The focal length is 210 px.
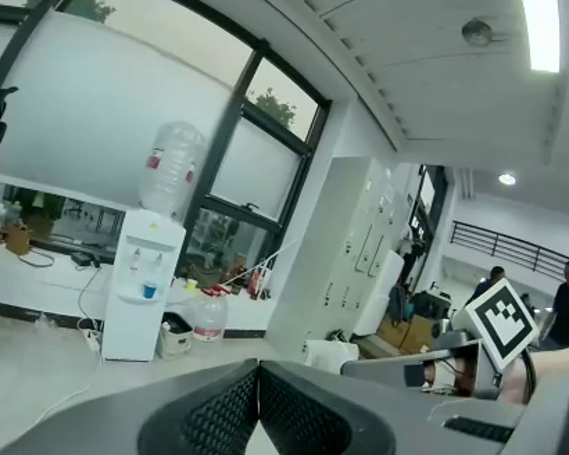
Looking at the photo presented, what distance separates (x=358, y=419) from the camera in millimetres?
48

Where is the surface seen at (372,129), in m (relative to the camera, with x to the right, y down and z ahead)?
(1.072, -1.198, 2.444)

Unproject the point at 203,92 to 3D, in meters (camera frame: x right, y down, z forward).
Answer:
(-0.611, -1.112, 1.500)

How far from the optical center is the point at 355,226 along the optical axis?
5.660 ft

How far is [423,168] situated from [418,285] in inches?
154.83

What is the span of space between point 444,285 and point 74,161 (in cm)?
850.4

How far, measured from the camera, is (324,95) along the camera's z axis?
2.26 metres

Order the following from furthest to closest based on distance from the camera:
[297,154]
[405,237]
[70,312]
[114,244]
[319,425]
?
[405,237] → [297,154] → [114,244] → [70,312] → [319,425]

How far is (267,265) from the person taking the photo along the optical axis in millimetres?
2063

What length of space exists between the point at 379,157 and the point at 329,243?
1609mm

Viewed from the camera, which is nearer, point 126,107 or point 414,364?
point 414,364

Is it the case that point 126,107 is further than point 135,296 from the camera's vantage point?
Yes

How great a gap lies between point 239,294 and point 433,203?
6420 mm

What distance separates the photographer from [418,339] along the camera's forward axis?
6.577 ft

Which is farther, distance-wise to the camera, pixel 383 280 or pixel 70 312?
pixel 383 280

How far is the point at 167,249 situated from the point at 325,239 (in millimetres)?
1253

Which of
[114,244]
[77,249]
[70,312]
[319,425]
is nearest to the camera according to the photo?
[319,425]

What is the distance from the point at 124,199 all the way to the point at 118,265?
720mm

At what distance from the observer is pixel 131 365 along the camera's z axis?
83.3cm

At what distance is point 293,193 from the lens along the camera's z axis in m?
2.18

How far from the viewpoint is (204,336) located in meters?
1.19

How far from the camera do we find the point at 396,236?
2302 mm

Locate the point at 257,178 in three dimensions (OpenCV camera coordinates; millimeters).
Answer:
(-246, -466, 1957)
